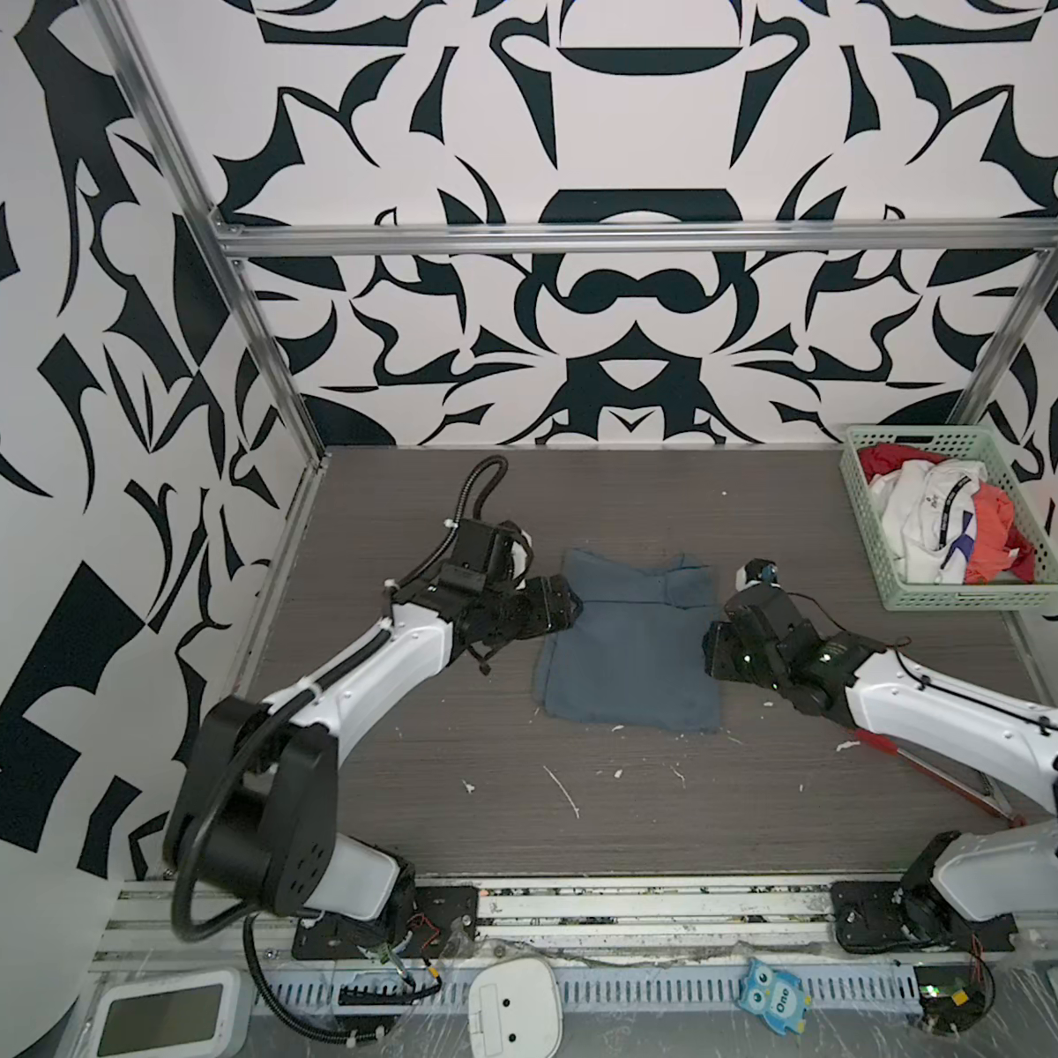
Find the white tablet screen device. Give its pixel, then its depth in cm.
(159, 1009), 85.8 cm
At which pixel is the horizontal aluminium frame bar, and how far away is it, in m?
(235, 239), 0.946 m
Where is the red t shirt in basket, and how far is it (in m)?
(1001, 551), 0.999 m
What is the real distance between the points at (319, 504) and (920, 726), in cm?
103.5
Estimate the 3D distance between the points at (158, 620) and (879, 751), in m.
0.95
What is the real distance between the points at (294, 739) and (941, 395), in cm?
115.8
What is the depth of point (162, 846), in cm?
44.5
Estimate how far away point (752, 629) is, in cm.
68.5
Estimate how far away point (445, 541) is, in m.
0.71
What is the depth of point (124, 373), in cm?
79.3
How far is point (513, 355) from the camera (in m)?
1.14
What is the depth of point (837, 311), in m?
1.07
